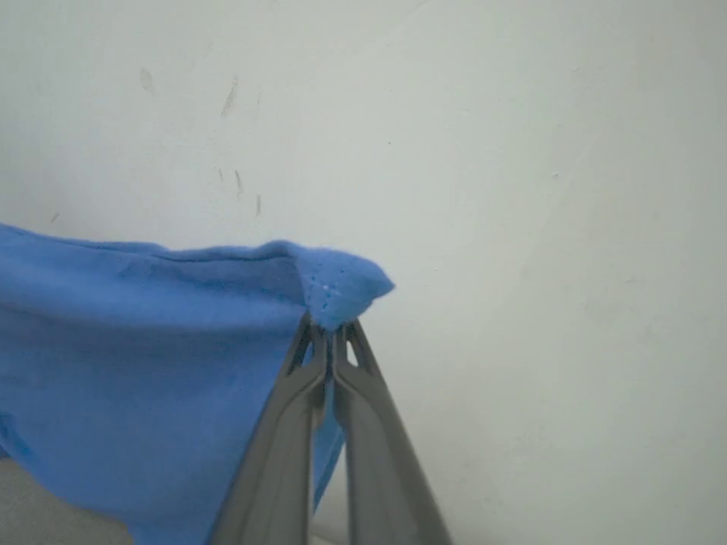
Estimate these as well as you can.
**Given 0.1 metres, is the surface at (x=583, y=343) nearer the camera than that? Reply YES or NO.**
NO

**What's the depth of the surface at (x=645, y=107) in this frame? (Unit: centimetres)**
It's 22.0 centimetres away.

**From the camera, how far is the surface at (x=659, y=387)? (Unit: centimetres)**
It's roughly 29.0 centimetres from the lens.

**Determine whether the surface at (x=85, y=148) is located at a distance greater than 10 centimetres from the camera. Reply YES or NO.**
YES

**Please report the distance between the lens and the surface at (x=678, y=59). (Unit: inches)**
It's roughly 8.2 inches from the lens.

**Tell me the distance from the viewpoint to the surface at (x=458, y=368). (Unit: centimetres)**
It's 30.2 centimetres away.

